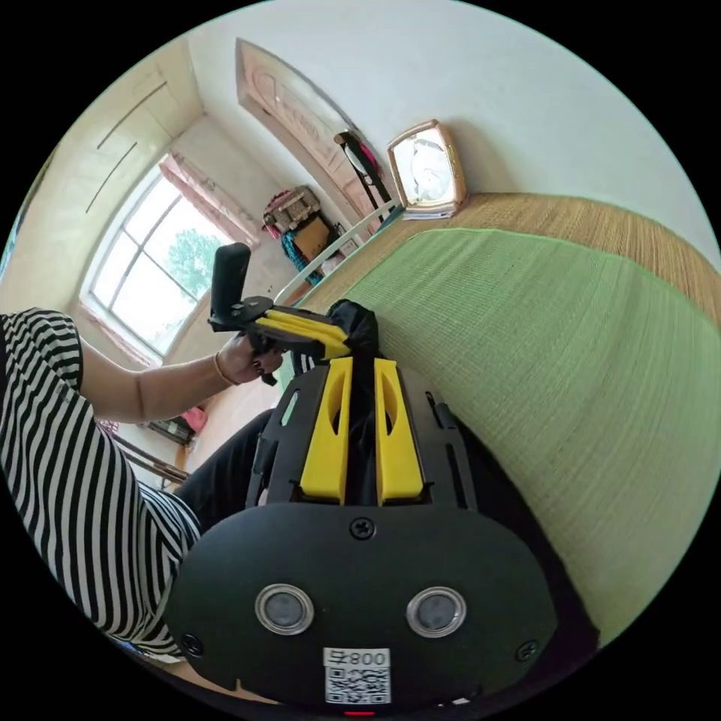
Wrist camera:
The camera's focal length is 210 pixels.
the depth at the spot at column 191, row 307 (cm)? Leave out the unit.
201.7
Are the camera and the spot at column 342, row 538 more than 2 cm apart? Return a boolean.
True
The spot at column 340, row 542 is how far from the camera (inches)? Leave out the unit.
1.6
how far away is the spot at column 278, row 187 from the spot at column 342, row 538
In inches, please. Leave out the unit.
109.3
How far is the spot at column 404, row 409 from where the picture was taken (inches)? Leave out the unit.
3.4
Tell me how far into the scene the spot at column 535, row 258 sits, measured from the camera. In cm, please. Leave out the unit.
25.5
